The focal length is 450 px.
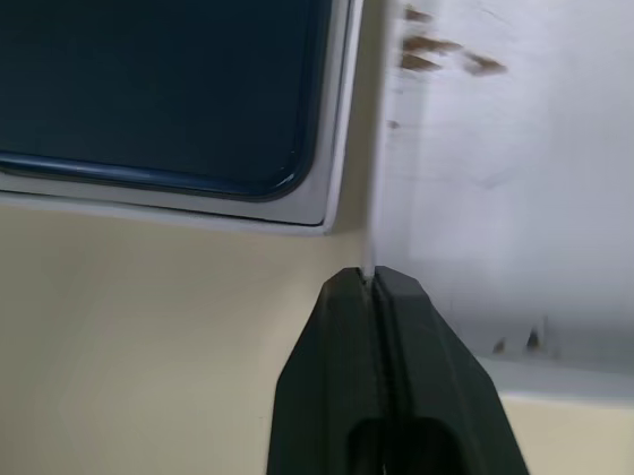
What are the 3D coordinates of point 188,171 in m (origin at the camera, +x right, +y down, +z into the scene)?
(-0.031, -0.016, 0.110)

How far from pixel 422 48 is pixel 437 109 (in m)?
0.016

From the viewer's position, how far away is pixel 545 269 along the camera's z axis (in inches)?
4.49

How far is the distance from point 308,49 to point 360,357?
81mm

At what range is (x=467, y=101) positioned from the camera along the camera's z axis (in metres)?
0.116

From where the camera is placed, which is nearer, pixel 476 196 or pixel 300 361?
pixel 300 361

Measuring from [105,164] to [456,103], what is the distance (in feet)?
0.295

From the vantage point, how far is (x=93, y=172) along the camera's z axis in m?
0.110

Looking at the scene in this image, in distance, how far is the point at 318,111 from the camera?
0.113m

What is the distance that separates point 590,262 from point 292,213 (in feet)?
0.258

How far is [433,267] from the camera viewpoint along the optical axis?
0.113 m

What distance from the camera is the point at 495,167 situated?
0.378 ft

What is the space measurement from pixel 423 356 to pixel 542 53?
3.78 inches

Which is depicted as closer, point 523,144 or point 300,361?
point 300,361

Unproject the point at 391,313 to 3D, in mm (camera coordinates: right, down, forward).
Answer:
(12, 12, 72)

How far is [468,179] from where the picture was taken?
0.377 feet

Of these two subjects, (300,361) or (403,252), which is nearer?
(300,361)

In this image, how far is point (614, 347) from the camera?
0.373 ft

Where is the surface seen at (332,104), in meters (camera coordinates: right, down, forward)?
(0.004, -0.034, 0.115)

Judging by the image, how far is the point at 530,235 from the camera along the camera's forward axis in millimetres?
114

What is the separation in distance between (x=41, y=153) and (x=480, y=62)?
0.113 metres
